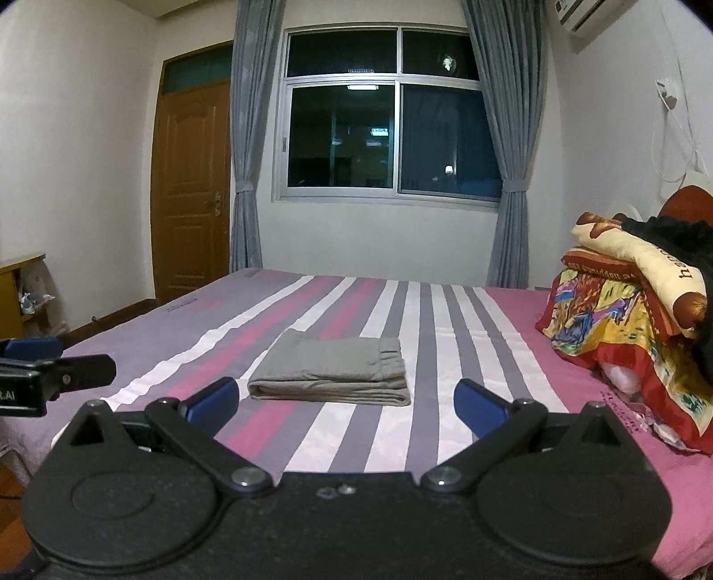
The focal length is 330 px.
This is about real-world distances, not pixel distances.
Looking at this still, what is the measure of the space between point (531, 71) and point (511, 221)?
1191 mm

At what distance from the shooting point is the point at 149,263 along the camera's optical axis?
255.3 centimetres

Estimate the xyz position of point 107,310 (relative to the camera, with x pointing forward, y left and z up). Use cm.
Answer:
(215.4, 192.0, -4.0)

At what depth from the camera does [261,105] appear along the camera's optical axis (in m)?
2.024

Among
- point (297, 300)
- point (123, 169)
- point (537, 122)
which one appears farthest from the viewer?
point (123, 169)

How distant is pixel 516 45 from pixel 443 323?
224.6cm

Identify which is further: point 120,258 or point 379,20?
point 120,258

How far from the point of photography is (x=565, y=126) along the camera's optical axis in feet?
5.687

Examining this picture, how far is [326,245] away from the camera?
7.624ft

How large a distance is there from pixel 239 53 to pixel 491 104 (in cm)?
185.6

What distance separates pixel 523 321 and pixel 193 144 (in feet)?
8.495

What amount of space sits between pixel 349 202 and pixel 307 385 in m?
1.871

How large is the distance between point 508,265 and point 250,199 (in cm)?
184.4

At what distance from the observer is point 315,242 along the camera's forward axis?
91.87 inches

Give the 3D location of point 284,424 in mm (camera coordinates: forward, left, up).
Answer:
(507, 102, -192)

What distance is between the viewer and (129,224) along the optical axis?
2.294m

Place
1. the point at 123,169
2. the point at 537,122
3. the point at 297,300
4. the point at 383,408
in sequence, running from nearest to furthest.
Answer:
the point at 383,408 < the point at 297,300 < the point at 537,122 < the point at 123,169

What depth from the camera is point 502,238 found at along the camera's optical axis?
6.618 ft

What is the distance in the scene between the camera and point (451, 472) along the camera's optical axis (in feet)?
0.189

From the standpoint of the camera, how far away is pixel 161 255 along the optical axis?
2.528m

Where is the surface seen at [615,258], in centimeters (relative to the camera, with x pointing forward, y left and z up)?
(65.0, -69.7, 12.4)

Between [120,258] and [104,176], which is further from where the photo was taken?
[120,258]

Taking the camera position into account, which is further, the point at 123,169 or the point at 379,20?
the point at 123,169
